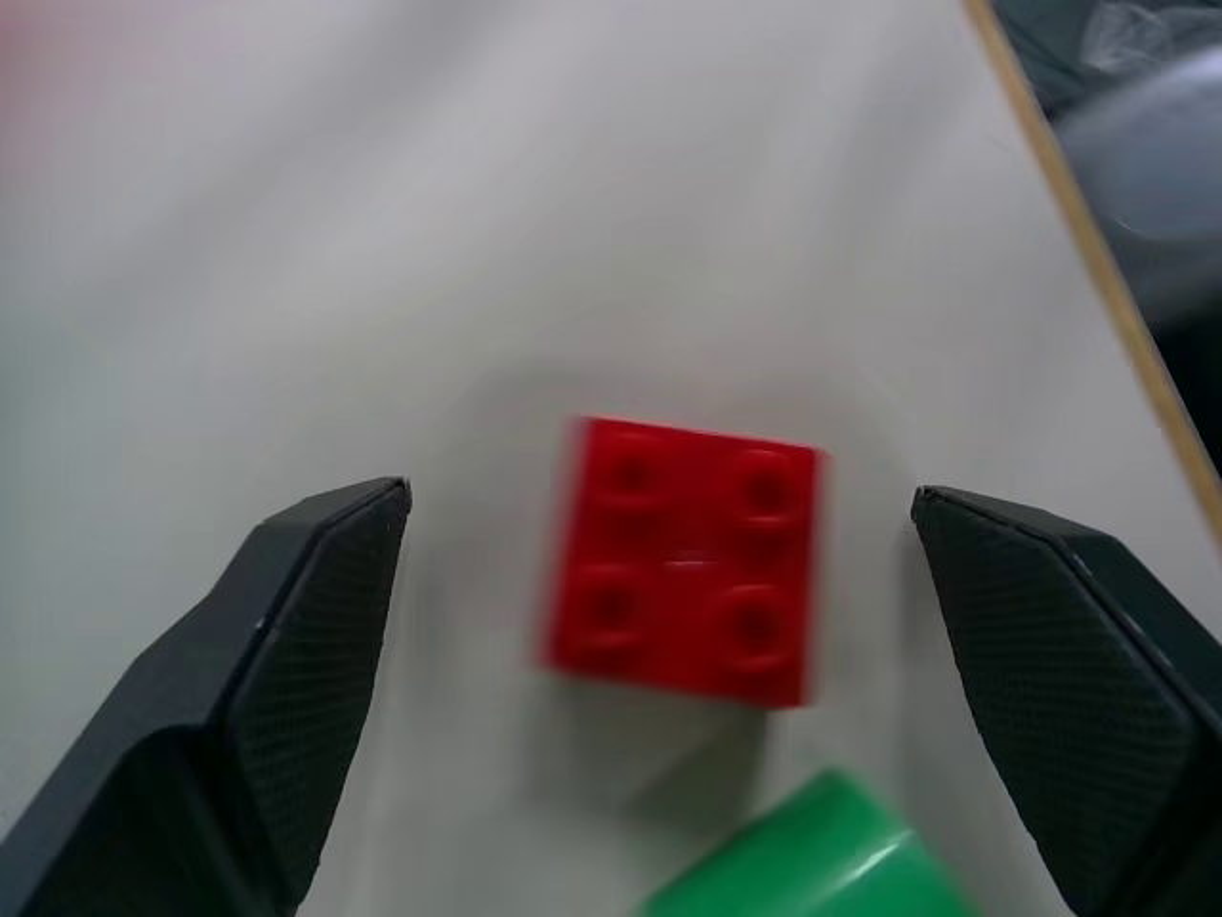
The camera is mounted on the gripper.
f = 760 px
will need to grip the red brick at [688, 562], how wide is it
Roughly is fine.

31 millimeters.

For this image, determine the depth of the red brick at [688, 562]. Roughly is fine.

92 millimeters.

